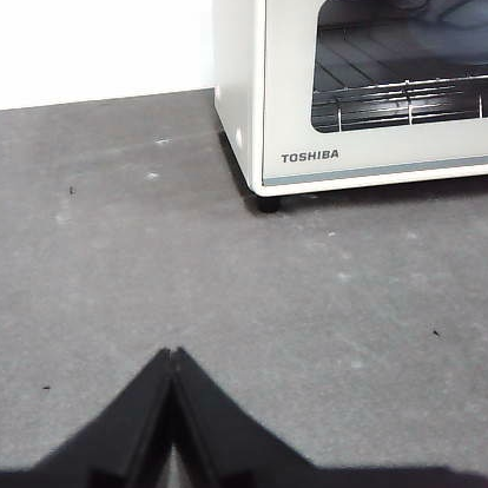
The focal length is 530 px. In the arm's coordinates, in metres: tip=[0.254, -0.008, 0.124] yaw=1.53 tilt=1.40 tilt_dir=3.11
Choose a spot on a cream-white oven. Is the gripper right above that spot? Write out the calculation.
Cream-white oven: pixel (302, 103)
Spot straight below the gripper: below the image
Error right in the image ~ 0.087 m
Error up in the image ~ 0.263 m
Image right, in the arm's axes = (cos(yaw), sin(yaw)) = (cos(1.53), sin(1.53)) = (0.041, 0.999)
Image up, in the arm's axes = (-sin(yaw), cos(yaw)) = (-0.999, 0.041)
Move = error right * image right + error up * image up = 0.087 * (0.041, 0.999) + 0.263 * (-0.999, 0.041) = (-0.259, 0.098) m
Goal = tip + move = (0.254, -0.008) + (-0.259, 0.098) = (-0.005, 0.090) m
Distance to move = sqrt((-0.259)**2 + 0.098**2) = 0.277 m
Lined up (within 0.02 m)? 0.277 >= 0.02, so no
